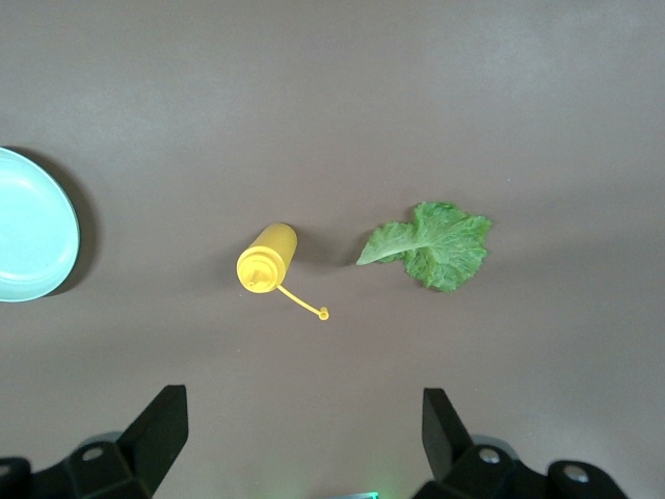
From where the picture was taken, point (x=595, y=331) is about 565mm away.
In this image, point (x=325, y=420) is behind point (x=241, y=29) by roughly 137mm.
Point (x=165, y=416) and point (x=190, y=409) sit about 519mm from each other.
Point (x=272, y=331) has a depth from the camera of 559mm.
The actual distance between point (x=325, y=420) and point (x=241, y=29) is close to 535mm.
